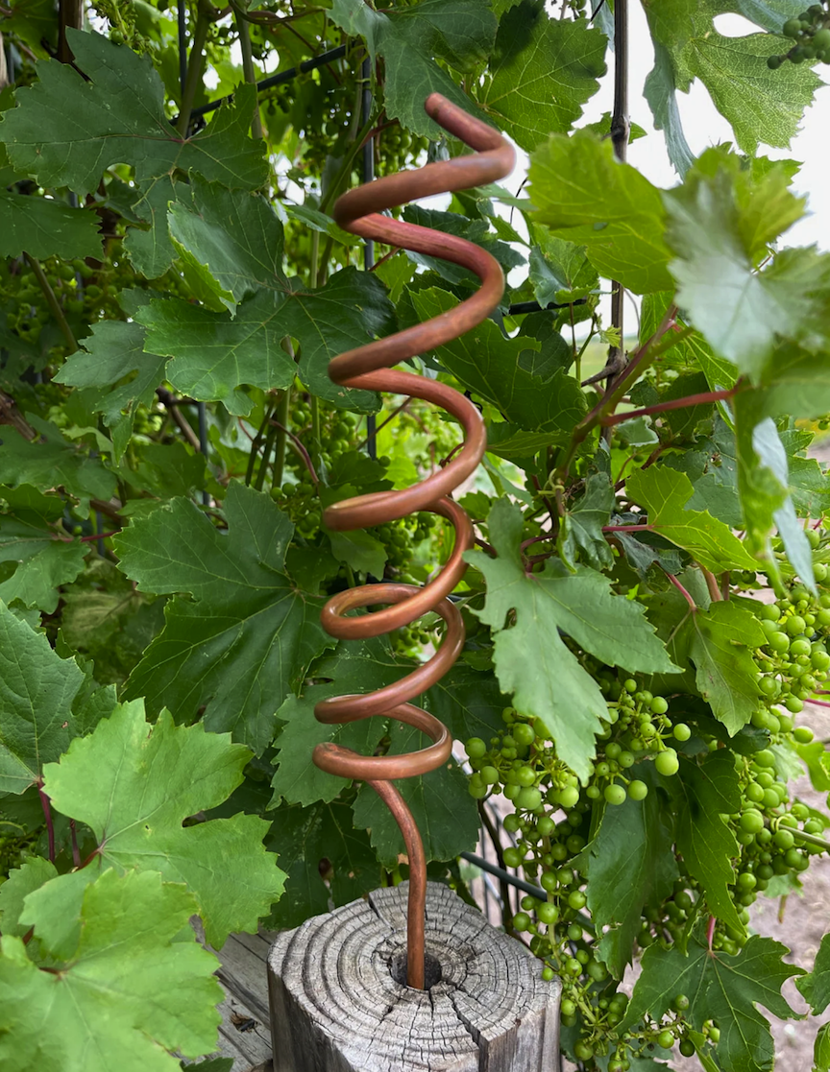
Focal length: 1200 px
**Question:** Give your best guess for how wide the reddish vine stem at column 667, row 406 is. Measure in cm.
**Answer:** Approx. 0.3 cm

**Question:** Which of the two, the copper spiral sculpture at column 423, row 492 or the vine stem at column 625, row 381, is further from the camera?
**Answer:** The vine stem

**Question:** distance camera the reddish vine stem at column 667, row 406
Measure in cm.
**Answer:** Approx. 46.0 cm

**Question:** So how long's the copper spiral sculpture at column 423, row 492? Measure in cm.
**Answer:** Approx. 31.7 cm

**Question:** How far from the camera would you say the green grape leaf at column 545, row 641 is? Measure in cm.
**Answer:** Approx. 42.7 cm

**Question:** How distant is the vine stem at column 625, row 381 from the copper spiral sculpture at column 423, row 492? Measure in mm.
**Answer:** Approx. 119 mm

